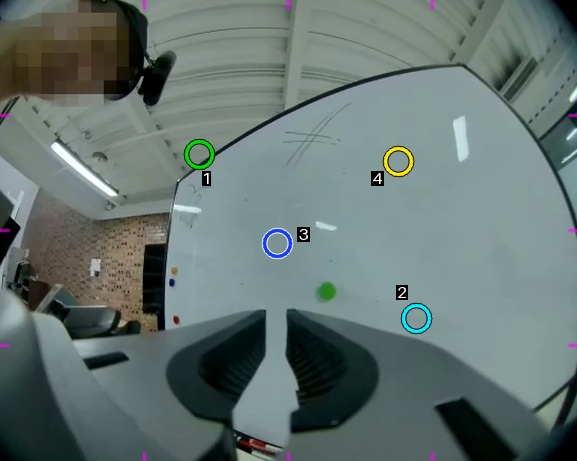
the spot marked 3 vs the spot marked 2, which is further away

the spot marked 3

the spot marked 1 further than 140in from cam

no

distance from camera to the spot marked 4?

10.2in

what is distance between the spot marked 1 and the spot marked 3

88.1in

